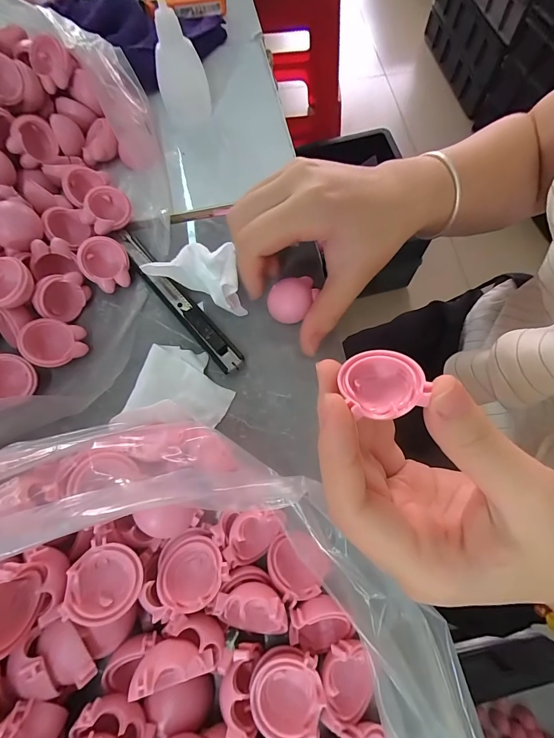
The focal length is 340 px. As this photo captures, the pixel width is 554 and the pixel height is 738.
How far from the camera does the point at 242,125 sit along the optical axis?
28.1cm

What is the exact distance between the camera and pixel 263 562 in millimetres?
165

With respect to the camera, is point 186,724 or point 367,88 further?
point 367,88

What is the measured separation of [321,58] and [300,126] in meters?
0.29

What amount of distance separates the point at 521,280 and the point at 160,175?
36.4 cm

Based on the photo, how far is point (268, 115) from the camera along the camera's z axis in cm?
28.2

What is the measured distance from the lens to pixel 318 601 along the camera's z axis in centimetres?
15.0

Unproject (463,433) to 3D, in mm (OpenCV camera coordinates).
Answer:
(64, 22, 117)

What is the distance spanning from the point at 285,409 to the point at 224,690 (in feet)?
0.41

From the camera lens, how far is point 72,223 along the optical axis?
0.771 feet

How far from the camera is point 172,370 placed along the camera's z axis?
203 millimetres

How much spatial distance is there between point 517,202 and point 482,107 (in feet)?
4.20

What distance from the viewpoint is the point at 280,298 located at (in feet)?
0.70

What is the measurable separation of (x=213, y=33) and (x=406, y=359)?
0.36 meters

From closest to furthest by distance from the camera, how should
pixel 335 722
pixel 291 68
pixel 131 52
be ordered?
pixel 335 722, pixel 131 52, pixel 291 68

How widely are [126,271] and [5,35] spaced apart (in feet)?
0.66

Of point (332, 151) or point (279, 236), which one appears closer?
point (279, 236)

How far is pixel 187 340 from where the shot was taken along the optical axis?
0.710 feet

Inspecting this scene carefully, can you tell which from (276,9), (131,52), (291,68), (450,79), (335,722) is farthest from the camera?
(450,79)

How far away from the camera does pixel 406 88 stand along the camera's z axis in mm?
1648

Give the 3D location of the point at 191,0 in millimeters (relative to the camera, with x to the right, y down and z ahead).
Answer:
(-76, -327, 301)

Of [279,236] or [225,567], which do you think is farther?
[279,236]

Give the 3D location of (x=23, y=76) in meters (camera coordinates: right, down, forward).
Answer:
(-0.180, -0.207, 0.240)
